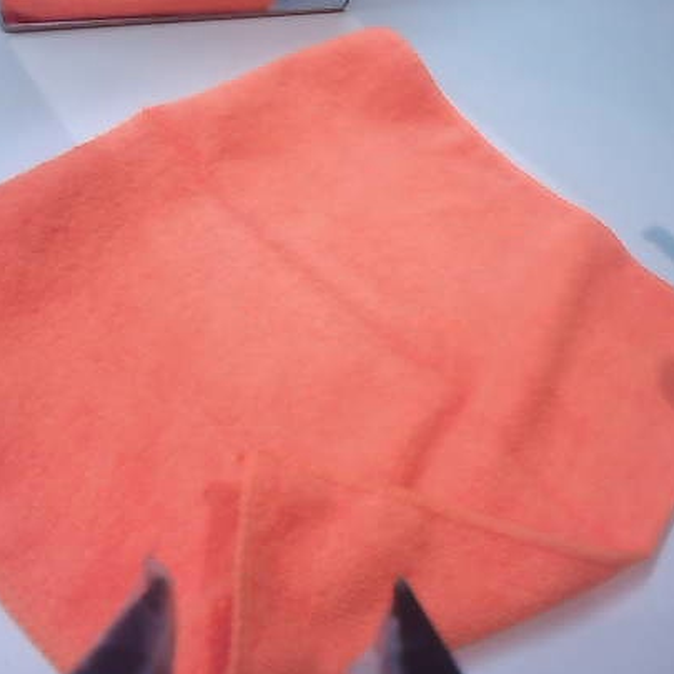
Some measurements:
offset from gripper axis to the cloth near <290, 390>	14 millimeters left, then 75 millimeters down
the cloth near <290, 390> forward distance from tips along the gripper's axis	153 millimeters
